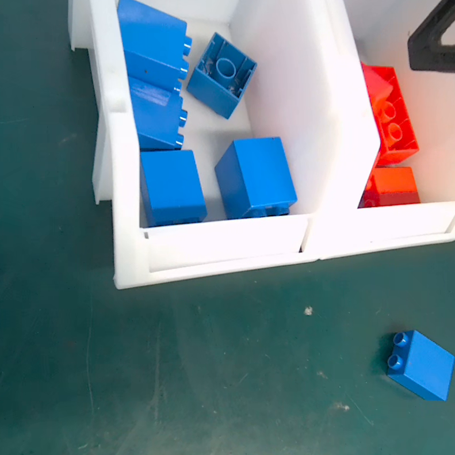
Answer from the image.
Prompt: How wide must the gripper open to fit around the blue lego at (421, 365) in cm?
Response: Approximately 4.3 centimeters.

Prompt: Between the blue lego at (421, 365) and the small blue brick at (226, 68), what's the distance in cm?
Response: Approximately 22.1 centimeters.

Prompt: Not the length, the width: how wide is the small blue brick at (226, 68) in cm?
Response: Approximately 3.3 centimeters.

